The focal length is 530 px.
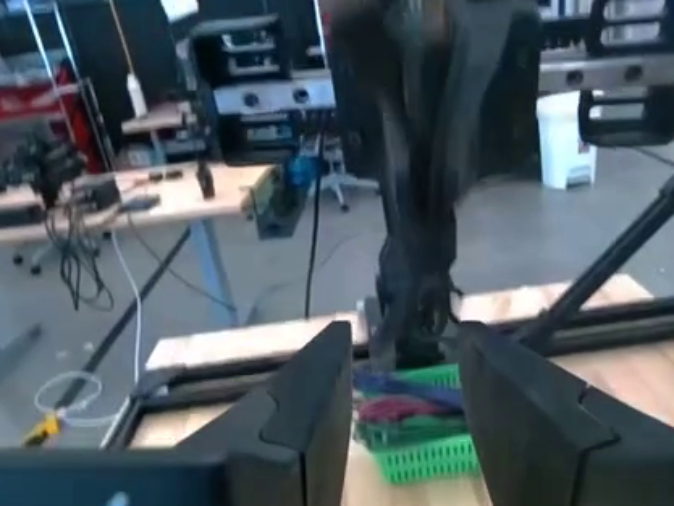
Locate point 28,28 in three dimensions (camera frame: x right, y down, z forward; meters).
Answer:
(-2.451, -1.788, 4.258)

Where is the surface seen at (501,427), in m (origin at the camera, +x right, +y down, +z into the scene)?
(0.026, 0.028, 0.082)

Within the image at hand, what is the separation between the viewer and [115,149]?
4.503m

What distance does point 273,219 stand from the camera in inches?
76.61

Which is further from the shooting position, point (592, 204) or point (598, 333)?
point (592, 204)

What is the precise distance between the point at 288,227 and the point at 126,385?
3.374ft

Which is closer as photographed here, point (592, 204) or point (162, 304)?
point (162, 304)

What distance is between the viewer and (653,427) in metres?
0.062

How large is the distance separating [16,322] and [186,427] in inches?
111.24

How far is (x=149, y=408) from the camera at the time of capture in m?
0.680

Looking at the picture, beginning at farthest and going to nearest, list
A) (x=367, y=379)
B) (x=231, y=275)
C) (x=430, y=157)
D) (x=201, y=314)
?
(x=231, y=275), (x=201, y=314), (x=367, y=379), (x=430, y=157)

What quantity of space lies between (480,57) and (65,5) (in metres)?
5.026

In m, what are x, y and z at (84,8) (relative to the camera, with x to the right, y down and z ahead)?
(-2.011, -1.952, 4.264)

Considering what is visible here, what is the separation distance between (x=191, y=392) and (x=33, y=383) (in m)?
2.101

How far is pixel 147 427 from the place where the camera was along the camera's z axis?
65.9 centimetres

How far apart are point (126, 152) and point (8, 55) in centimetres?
115.8

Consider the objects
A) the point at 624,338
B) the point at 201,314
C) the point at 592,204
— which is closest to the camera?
the point at 624,338

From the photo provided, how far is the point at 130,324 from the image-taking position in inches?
108.57

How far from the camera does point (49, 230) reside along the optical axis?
1.818m

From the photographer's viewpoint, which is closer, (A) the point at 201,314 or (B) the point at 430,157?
(B) the point at 430,157

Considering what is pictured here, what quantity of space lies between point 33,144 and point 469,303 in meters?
1.896

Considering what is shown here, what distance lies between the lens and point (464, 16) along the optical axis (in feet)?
0.517

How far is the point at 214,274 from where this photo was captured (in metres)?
2.239
